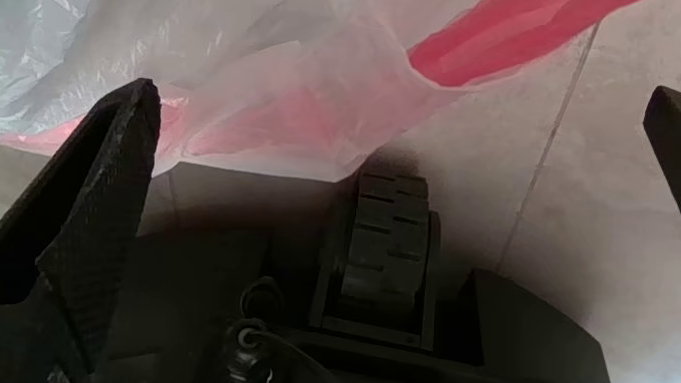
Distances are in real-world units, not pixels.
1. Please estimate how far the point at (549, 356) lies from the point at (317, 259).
20.4 cm
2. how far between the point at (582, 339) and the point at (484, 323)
11.9 cm
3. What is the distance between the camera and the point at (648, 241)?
56.0 cm
